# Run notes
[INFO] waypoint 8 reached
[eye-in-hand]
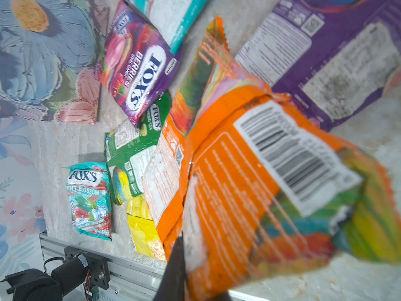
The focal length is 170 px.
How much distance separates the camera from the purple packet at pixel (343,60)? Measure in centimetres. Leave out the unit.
13.8
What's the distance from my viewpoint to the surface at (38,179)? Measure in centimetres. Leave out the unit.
53.8
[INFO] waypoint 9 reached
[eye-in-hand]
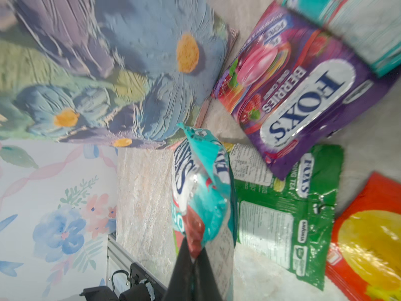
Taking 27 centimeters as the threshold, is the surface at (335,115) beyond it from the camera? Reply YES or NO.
NO
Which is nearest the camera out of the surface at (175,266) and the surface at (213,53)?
surface at (175,266)
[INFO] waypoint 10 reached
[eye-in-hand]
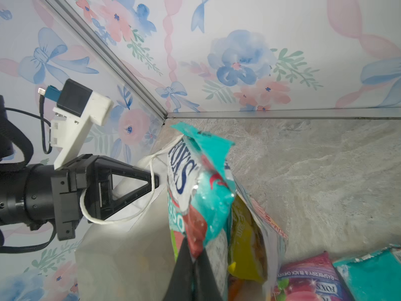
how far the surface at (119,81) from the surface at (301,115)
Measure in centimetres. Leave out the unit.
58.7
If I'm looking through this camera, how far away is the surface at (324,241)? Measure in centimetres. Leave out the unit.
30.3
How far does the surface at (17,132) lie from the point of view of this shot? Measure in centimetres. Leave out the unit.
15.3
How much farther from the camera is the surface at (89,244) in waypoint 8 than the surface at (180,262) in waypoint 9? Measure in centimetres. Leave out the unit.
35.3
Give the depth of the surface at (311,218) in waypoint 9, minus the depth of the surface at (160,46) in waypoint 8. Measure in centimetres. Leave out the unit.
-6.4
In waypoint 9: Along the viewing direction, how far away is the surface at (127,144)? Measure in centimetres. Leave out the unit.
21.3
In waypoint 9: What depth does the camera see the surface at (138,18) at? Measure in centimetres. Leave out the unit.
13.7
